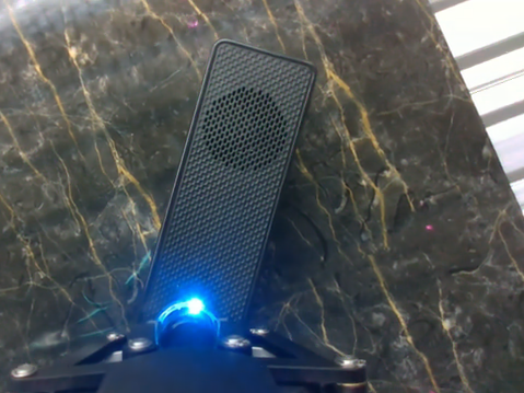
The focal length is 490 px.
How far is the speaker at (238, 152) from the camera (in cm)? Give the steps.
Actual size ≈ 13.4 cm
Opposite edges: (197, 297), (267, 52)
Apparent size = sqrt((267 - 197)^2 + (297 - 52)^2) = 255 px
Distance = focal length * actual size / apparent size = 490 * 13.4 / 255 = 25.7 cm
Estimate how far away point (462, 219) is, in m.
0.310
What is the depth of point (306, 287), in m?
0.316
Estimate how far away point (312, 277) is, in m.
0.316
